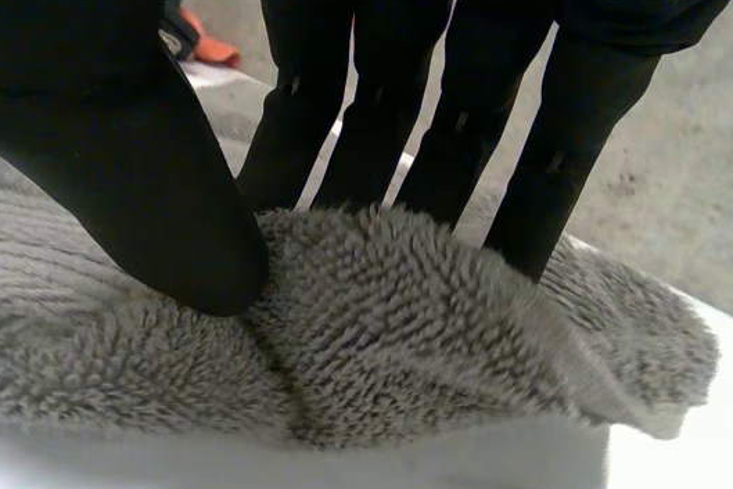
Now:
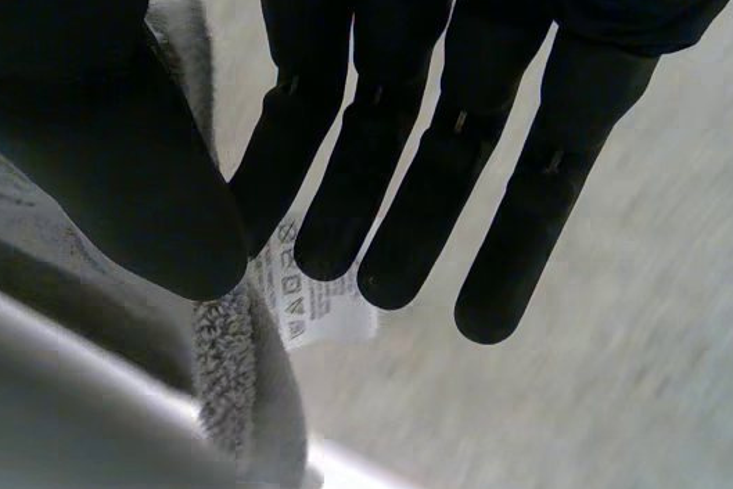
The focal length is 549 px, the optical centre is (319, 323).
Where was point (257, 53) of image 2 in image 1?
out of view
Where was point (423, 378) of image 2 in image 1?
out of view
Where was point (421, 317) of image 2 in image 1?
out of view
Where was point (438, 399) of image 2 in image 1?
out of view
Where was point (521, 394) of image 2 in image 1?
out of view
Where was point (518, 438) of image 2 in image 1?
out of view
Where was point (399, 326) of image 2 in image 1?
out of view
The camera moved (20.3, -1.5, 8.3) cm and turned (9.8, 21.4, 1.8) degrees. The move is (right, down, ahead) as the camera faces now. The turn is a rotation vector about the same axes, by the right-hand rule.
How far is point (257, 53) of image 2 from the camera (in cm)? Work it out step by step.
In image 1: out of view, so can't triangulate
Depth by eye ≈ 53.2 cm
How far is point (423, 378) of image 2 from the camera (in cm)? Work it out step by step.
In image 1: out of view, so can't triangulate
Depth by eye ≈ 54.2 cm
